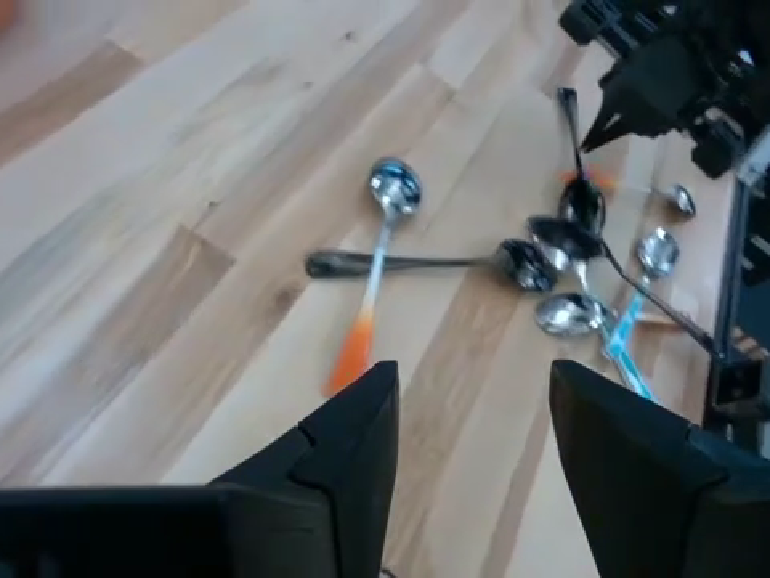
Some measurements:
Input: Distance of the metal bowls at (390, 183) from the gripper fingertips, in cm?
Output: 29.8cm, roughly.
